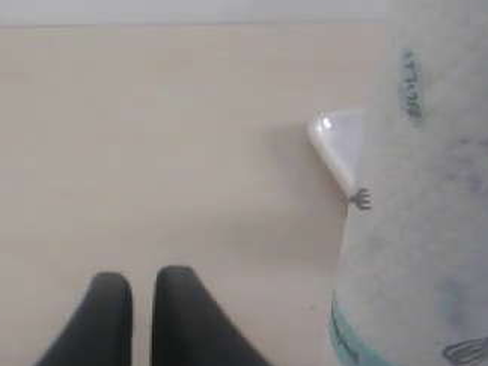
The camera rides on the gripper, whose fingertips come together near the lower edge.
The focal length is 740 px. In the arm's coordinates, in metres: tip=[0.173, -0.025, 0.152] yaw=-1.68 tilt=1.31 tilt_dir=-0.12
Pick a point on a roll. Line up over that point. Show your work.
Roll: pixel (484, 178)
Where the gripper would land: below the picture
Error right in the picture ~ 0.090 m
Error up in the picture ~ 0.079 m
Picture right, in the arm's axes = (cos(yaw), sin(yaw)) = (cos(-1.68), sin(-1.68)) = (-0.109, -0.994)
Picture up, in the arm's axes = (-sin(yaw), cos(yaw)) = (0.994, -0.109)
Move = error right * picture right + error up * picture up = 0.090 * (-0.109, -0.994) + 0.079 * (0.994, -0.109) = (0.069, -0.098) m
Target = tip + move = (0.173, -0.025) + (0.069, -0.098) = (0.242, -0.123) m
Length of the move = sqrt(0.069**2 + (-0.098)**2) = 0.120 m
Lined up already (within 0.02 m)? 0.120 >= 0.02, so no
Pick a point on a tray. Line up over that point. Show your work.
Tray: pixel (333, 137)
Where the gripper would land: below the picture
Error right in the picture ~ 0.134 m
Error up in the picture ~ 0.337 m
Picture right, in the arm's axes = (cos(yaw), sin(yaw)) = (cos(-1.68), sin(-1.68)) = (-0.109, -0.994)
Picture up, in the arm's axes = (-sin(yaw), cos(yaw)) = (0.994, -0.109)
Move = error right * picture right + error up * picture up = 0.134 * (-0.109, -0.994) + 0.337 * (0.994, -0.109) = (0.320, -0.170) m
Target = tip + move = (0.173, -0.025) + (0.320, -0.170) = (0.493, -0.195) m
Length of the move = sqrt(0.320**2 + (-0.170)**2) = 0.362 m
Lined up already (within 0.02 m)? 0.362 >= 0.02, so no
